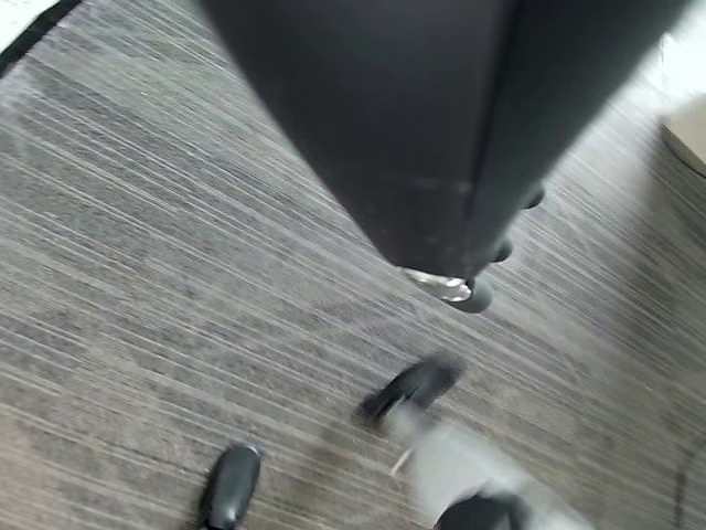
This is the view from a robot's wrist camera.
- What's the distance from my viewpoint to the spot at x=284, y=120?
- 2.9 inches
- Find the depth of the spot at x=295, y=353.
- 24.6 inches
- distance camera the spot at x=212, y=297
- 23.5 inches
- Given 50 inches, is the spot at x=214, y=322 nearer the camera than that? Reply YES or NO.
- YES
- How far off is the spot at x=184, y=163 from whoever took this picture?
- 24.3 inches
